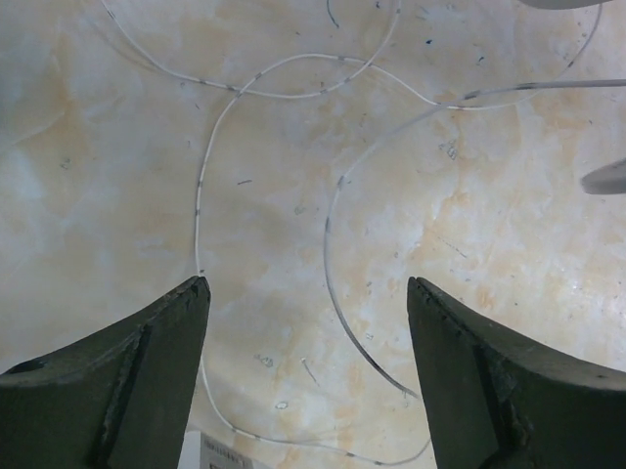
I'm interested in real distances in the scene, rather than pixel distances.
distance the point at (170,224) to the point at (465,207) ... 16.2 centimeters
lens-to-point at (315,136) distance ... 22.3 centimeters
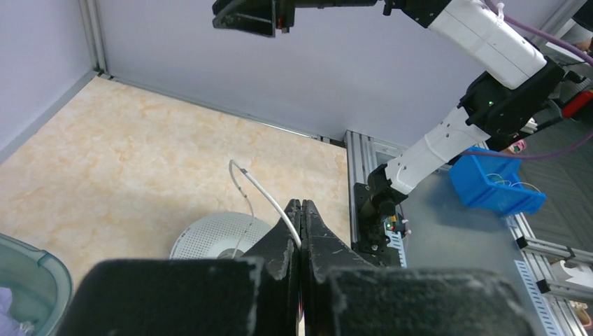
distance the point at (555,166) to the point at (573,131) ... 121.4 centimeters
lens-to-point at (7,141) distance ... 58.9 centimeters
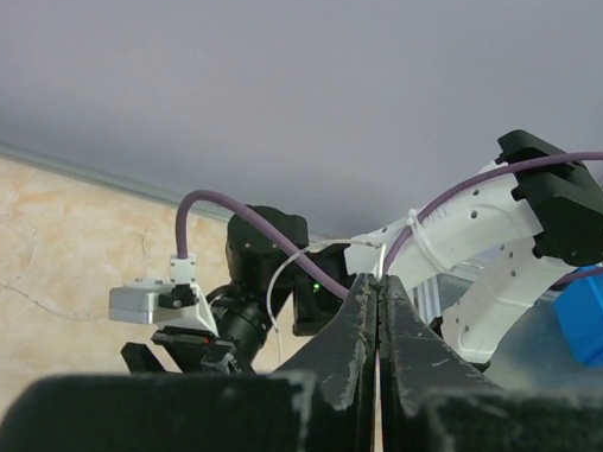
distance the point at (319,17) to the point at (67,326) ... 49.9 centimeters
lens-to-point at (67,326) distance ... 65.3 centimeters
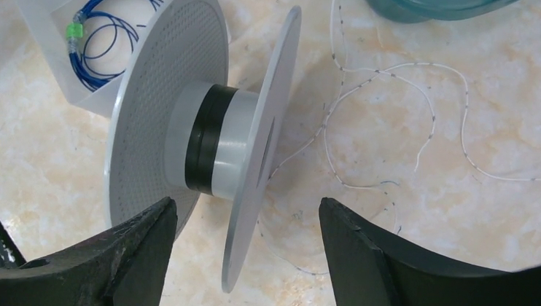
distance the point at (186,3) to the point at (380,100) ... 22.8 centimeters
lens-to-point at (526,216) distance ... 31.9 centimeters
